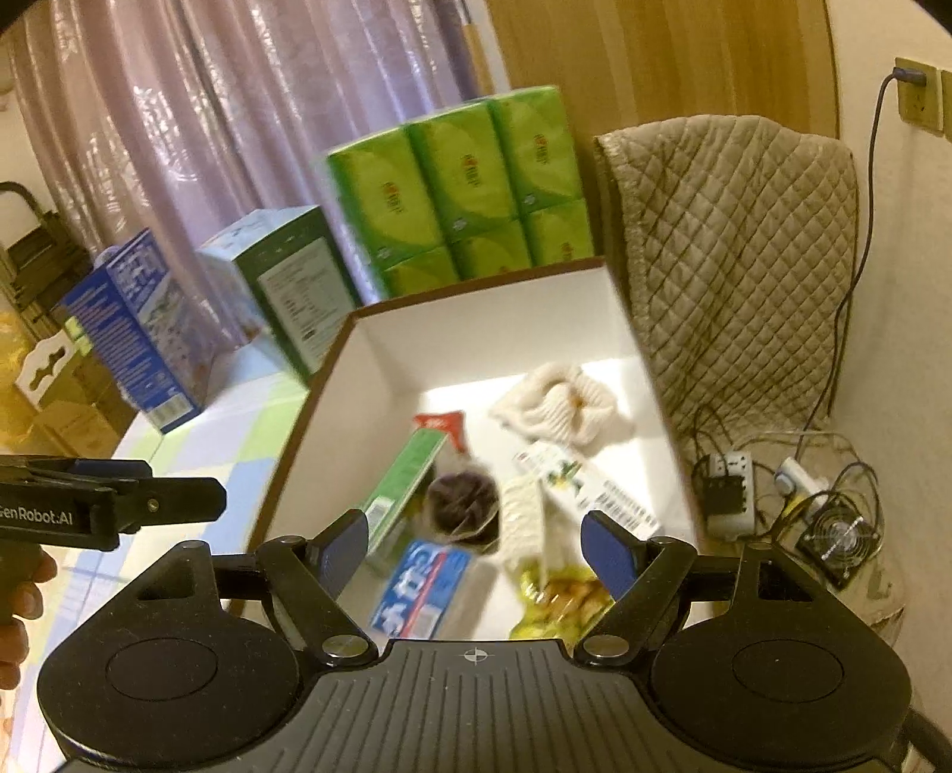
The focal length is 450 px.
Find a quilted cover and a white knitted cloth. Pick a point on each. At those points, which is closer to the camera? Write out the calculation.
Quilted cover: pixel (729, 218), depth ≈ 47.6 cm
White knitted cloth: pixel (557, 404), depth ≈ 34.4 cm
Depths: 34.4 < 47.6
Closer to the camera: white knitted cloth
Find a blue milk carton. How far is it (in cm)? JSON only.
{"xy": [147, 331], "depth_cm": 50.3}
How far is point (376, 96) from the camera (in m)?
1.091
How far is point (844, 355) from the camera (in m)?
0.576
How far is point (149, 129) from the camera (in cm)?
103.4
